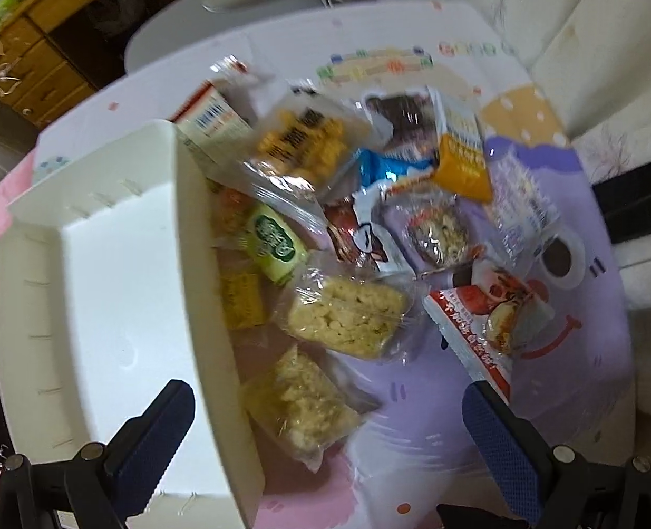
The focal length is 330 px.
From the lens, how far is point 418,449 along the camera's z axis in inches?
9.59

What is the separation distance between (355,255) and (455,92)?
21.6 centimetres

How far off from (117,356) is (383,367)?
262 mm

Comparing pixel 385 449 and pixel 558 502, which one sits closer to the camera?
pixel 558 502

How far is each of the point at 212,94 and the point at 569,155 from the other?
379 millimetres

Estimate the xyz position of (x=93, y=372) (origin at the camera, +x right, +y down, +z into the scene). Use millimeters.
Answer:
(-253, 111, 272)

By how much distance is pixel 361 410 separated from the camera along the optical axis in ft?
0.829

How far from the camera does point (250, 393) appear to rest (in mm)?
239

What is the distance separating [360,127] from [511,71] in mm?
224

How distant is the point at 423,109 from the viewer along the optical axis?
10.87 inches

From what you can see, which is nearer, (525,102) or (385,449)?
(385,449)

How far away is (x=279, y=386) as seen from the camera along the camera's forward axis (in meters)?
0.234

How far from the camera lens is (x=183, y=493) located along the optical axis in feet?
0.805

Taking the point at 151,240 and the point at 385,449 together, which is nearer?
the point at 385,449

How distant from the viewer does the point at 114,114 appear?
0.319m

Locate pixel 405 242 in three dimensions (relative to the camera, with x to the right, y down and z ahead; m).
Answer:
(0.064, -0.018, 0.256)

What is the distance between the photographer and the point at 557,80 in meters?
0.226

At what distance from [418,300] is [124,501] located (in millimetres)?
230

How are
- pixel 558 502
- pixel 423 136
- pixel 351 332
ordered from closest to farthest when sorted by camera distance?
pixel 558 502 → pixel 351 332 → pixel 423 136

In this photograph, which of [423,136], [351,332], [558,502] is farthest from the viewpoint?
[423,136]

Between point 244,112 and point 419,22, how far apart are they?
248 mm

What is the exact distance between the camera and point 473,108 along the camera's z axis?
0.941 feet

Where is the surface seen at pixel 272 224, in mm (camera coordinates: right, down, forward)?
(-44, -33, 264)
